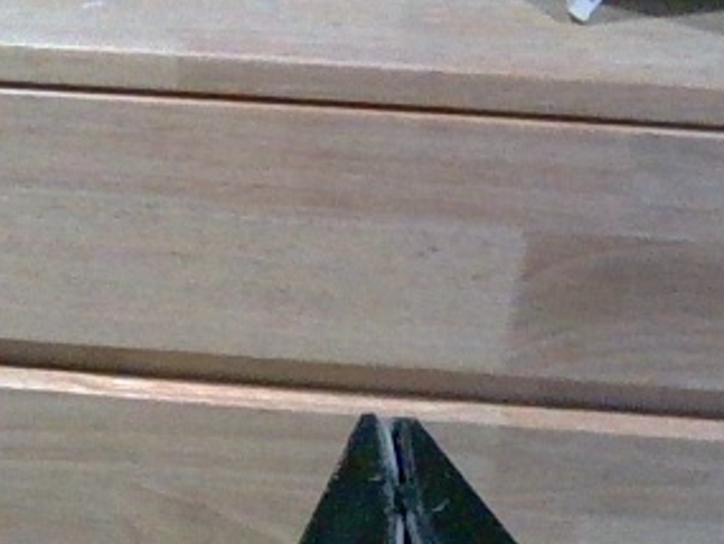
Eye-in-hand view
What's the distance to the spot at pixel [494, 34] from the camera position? 42.9 cm
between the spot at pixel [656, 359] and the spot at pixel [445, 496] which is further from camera The spot at pixel [656, 359]
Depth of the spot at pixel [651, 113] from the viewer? 40.2 cm
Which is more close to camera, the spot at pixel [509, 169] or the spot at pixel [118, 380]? The spot at pixel [509, 169]
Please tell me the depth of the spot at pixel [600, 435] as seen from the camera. 49.5 cm
